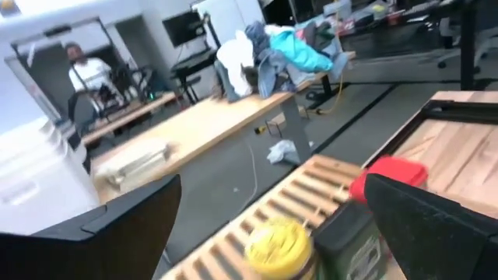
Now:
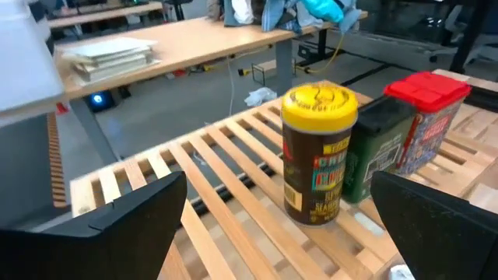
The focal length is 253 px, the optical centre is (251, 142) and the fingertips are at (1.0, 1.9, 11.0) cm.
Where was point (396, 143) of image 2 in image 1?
[371, 245]
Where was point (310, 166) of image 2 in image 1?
out of view
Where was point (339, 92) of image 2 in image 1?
[289, 232]
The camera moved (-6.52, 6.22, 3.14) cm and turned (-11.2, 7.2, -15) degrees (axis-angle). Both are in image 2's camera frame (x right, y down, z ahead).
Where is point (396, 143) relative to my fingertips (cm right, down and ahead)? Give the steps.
Match in image 1: (371, 245)
Lens distortion: small
Corrected for the turn = (371, 245) rotated by (11.2, -7.2, 15) degrees = (307, 209)
Disparity in x = 307 - 396 = -89 px
Pixels from centre = 307 - 251 = 56 px
Depth = (focal length × move right - pixels from centre × move ahead) / disparity = (253 × (-6.52) - 56 × 3.14) / (-89) = (-1649.56 - 175.84) / (-89) = -1825.4 / (-89) = 20.5 cm
Right of the camera = (x - centre x) × depth / focal length = (396 - 251) × 20.5 / 253 = 11.7 cm
Down from the camera = (y - centre y) × depth / focal length = (143 - 142) × 20.5 / 253 = 0.1 cm
Offset = (right, down, depth) - fingertips = (11.7, 0.1, 20.5) - (1.0, 1.9, 11.0) = (10.7, -1.8, 9.5) cm
Between the fingers? no
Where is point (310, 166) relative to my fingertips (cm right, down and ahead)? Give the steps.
Match in image 1: out of view, so can't triangulate
Estimated depth ≈ 17.1 cm
Right of the camera = (x - centre x) × depth / focal length = (310 - 251) × 17.1 / 253 = 4.0 cm
Down from the camera = (y - centre y) × depth / focal length = (166 - 142) × 17.1 / 253 = 1.6 cm
Offset = (right, down, depth) - fingertips = (4.0, 1.6, 17.1) - (1.0, 1.9, 11.0) = (3.0, -0.3, 6.1) cm
Between the fingers? no
